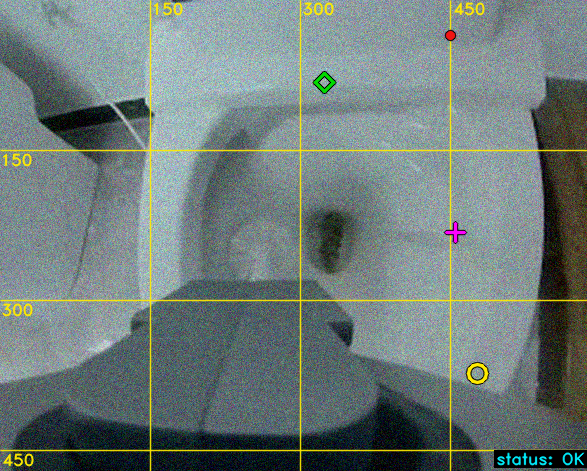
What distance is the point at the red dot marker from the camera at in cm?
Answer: 22.7
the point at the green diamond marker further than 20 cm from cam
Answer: yes
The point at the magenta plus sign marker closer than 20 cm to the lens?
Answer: no
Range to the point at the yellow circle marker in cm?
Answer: 23.2
